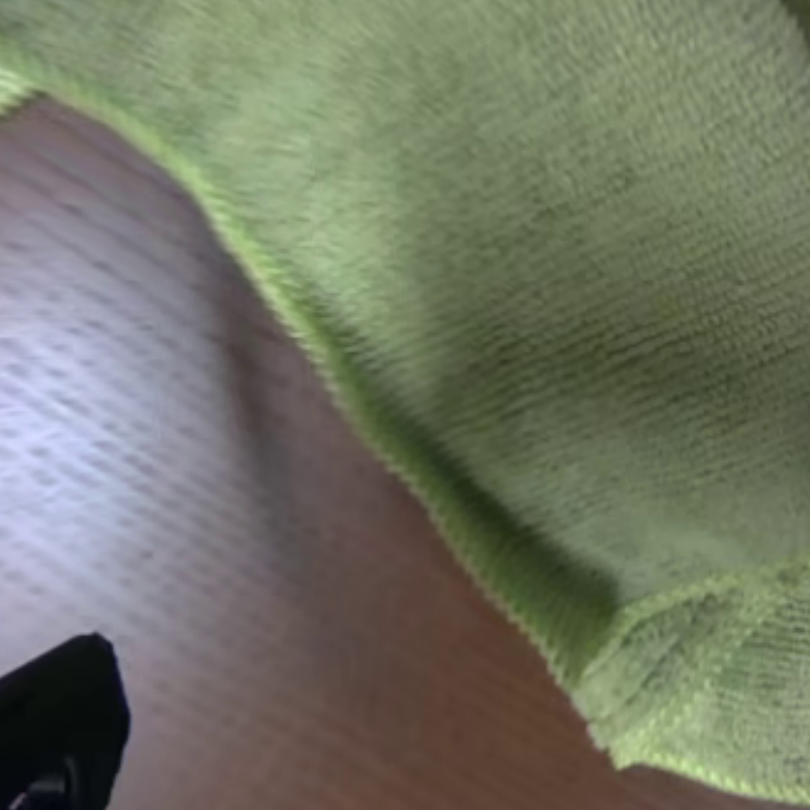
### Sideways, where's the lime-green cloth at (744,252) compared to the fingertips (cm)?
right 4.8 centimetres

### From the hand camera, give the lime-green cloth at (744,252)'s vertical offset from the gripper centerline. In cm, please.
up 3.9 centimetres

### Forward distance along the approach axis, fingertips to the lime-green cloth at (744,252) (cm)?
approx. 6.2 centimetres

